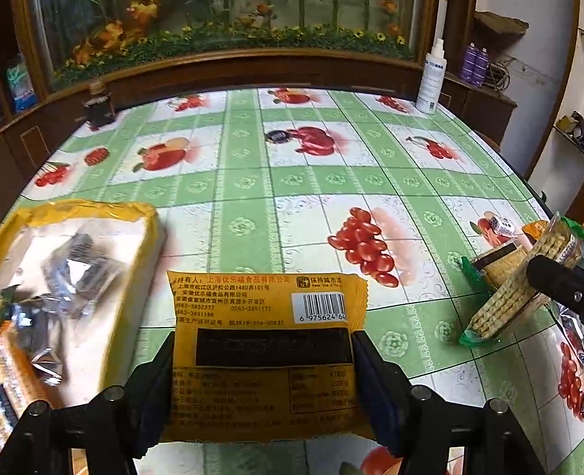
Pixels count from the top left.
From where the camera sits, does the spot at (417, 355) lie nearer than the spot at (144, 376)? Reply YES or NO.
NO
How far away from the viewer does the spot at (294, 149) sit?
about 366 millimeters
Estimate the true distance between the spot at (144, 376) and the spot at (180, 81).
about 1233 millimeters
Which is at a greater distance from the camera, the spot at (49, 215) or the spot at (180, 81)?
the spot at (180, 81)
